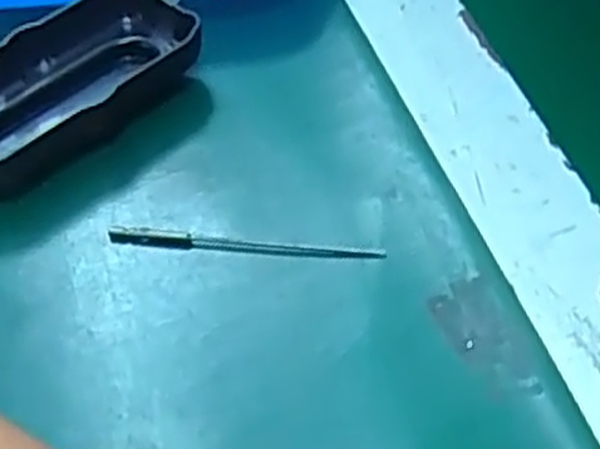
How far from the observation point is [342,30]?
381mm

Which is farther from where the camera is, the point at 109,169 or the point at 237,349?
the point at 109,169

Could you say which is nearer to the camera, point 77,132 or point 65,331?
point 65,331

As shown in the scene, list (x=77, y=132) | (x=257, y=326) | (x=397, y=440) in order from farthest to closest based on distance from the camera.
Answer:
(x=77, y=132), (x=257, y=326), (x=397, y=440)

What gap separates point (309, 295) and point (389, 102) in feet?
0.318

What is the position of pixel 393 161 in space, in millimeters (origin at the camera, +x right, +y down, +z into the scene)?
(35, -24, 337)

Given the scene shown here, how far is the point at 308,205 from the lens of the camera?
0.330 metres

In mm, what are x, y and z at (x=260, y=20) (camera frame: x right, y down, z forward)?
(-18, -90, 399)

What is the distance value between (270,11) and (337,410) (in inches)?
7.76

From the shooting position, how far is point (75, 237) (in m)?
0.325

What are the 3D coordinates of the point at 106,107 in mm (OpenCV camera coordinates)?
(-73, -44, 336)

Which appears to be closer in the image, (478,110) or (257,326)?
(257,326)

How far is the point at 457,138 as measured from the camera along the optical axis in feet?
1.144

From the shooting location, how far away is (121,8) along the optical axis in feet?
1.242

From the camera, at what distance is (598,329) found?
0.298 m

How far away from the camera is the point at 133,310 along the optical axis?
0.997 ft

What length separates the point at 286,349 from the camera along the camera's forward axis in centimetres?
29.3

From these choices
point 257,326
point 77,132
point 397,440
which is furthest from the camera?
point 77,132

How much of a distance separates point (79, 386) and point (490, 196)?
162 mm

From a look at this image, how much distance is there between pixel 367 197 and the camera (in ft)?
1.073

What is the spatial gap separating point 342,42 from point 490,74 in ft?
0.206

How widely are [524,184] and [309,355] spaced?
0.362 ft

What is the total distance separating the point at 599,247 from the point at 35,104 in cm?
22.7
